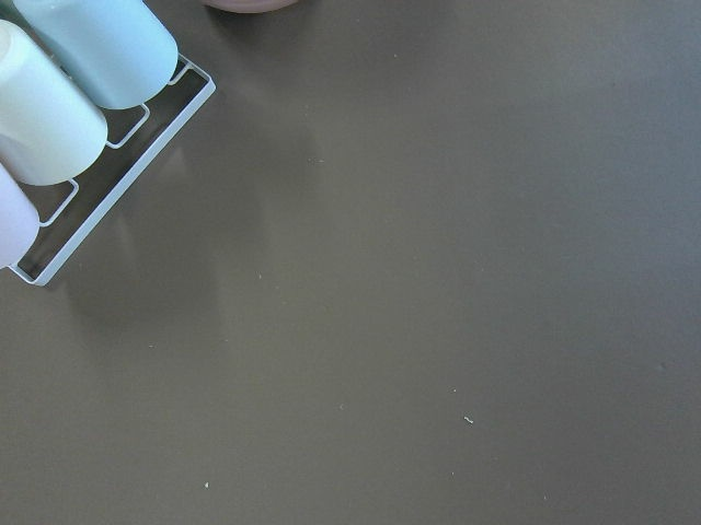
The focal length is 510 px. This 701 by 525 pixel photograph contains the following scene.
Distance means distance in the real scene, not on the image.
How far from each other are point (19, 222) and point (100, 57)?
11.8 centimetres

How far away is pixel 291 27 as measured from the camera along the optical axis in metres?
0.459

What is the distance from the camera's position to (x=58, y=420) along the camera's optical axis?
1.305 feet

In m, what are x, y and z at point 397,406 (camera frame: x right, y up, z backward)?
(0.036, -0.109, -0.395)

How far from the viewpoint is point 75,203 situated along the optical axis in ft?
1.405

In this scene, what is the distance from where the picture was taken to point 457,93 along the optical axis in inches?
17.46

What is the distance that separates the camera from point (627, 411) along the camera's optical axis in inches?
15.40

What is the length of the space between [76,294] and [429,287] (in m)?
0.289

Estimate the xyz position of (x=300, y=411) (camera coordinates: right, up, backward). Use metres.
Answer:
(-0.039, -0.114, -0.396)

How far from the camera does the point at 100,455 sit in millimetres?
392

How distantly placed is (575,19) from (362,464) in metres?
0.425

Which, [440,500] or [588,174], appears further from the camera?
[588,174]

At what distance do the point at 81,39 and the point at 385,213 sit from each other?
243 millimetres

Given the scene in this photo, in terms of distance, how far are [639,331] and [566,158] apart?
153 mm

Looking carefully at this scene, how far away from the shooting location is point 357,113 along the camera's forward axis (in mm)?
442

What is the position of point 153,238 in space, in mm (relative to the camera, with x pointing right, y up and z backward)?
(-164, 22, -424)

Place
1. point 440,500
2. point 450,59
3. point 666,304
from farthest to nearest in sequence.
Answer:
point 450,59, point 666,304, point 440,500

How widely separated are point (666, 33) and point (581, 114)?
4.49 inches

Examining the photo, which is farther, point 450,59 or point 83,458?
point 450,59

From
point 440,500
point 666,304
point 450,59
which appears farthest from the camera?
point 450,59

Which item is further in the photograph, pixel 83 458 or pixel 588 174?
pixel 588 174

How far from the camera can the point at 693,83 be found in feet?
1.448

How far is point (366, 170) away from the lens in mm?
432
